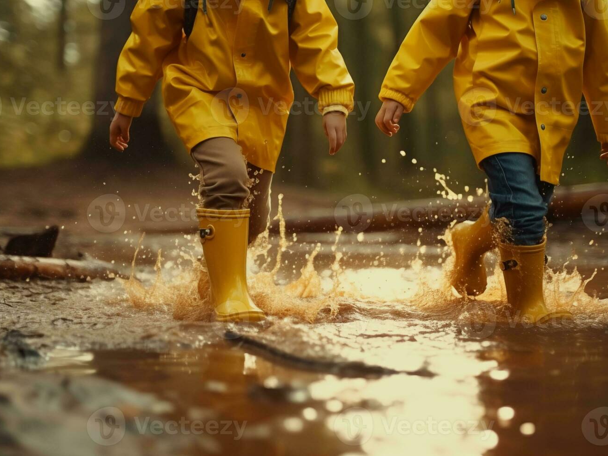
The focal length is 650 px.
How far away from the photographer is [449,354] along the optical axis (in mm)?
1668

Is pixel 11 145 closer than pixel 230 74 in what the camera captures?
No

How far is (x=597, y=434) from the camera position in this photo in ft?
3.81

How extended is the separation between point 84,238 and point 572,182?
7.82 metres

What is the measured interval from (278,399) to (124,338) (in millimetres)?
629

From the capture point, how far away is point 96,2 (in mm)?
13800

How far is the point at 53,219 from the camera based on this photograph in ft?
26.5

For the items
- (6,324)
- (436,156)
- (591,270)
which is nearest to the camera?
(6,324)

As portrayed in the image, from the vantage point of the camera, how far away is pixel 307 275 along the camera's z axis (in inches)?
115

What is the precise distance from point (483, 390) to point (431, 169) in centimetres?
1346

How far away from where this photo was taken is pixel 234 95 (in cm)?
235

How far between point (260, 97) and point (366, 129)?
34.5ft

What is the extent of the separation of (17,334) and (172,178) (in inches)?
377

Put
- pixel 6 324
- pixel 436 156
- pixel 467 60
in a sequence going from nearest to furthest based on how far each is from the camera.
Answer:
pixel 6 324 < pixel 467 60 < pixel 436 156

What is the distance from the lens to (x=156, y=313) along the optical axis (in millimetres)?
2372

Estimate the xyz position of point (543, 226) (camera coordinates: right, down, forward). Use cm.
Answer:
(85, 0, 231)

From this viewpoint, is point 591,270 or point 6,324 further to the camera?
point 591,270

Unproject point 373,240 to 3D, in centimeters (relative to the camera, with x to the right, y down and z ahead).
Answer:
(69, 13, 642)

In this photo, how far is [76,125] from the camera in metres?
15.1

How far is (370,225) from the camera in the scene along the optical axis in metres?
5.48

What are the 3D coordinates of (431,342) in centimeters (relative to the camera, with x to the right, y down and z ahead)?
(35, 32, 181)

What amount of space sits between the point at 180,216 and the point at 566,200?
5.19 meters
